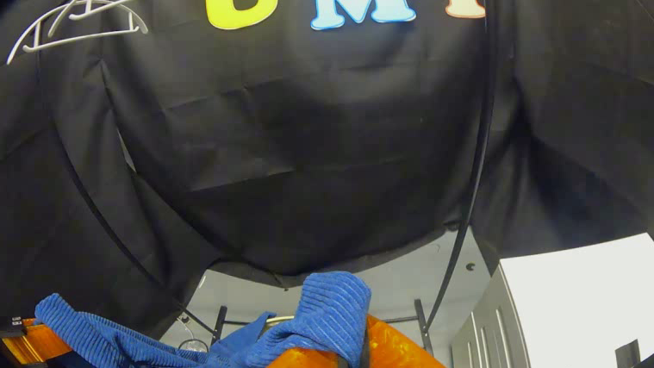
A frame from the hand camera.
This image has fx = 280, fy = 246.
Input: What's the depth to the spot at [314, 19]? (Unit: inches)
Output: 28.6 inches
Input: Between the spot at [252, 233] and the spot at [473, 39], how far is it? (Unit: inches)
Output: 49.0 inches
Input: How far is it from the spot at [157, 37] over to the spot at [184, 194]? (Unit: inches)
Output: 27.7 inches
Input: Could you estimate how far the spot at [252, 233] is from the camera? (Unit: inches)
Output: 46.0 inches
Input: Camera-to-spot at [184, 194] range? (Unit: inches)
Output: 39.9 inches
